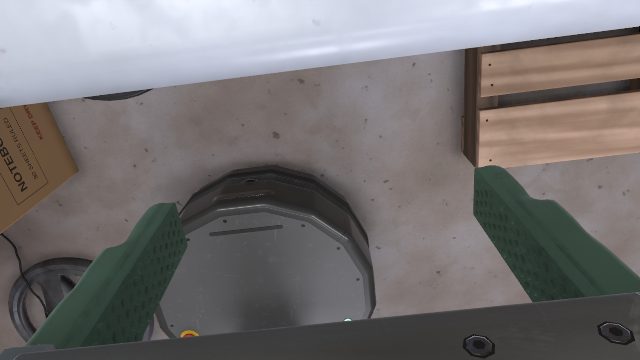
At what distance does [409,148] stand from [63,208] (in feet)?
3.21

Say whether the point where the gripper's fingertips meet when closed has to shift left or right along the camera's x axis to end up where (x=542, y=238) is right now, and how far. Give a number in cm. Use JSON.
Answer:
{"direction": "right", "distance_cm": 5.6}

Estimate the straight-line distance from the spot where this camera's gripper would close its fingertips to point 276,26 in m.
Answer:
0.18

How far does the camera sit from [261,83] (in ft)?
3.52

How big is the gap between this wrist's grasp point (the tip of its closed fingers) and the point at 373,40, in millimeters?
182

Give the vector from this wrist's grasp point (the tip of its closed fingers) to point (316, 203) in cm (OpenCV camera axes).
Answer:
(-1.0, 4.3, 82.2)

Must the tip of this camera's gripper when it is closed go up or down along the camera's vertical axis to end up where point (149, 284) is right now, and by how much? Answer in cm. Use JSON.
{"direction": "down", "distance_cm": 2.2}

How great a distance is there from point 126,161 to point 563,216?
1194 millimetres

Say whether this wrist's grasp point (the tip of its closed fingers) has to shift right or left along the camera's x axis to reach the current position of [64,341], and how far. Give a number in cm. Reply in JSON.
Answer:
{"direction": "left", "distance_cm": 6.0}

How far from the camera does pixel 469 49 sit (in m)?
0.99

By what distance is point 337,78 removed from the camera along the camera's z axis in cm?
106.8

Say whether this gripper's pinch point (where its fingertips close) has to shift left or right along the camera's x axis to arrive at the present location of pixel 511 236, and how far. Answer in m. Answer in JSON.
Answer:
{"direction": "right", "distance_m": 0.055}

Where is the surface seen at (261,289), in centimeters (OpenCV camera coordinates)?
(-14.0, 26.1, 102.7)

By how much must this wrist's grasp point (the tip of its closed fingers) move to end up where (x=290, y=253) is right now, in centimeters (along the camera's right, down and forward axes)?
(-7.0, 15.8, 82.1)

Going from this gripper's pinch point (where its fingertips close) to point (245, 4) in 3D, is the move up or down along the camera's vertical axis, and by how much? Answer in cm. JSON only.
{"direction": "up", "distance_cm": 13.0}

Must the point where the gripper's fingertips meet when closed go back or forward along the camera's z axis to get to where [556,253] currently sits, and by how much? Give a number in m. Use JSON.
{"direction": "back", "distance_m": 0.058}

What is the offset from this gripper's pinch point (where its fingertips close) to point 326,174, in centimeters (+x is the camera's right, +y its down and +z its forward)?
(1.6, -2.6, 101.3)

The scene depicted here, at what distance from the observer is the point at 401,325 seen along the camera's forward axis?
0.239ft

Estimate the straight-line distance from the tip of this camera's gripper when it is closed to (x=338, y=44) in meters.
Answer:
0.18

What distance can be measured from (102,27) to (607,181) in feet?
4.28
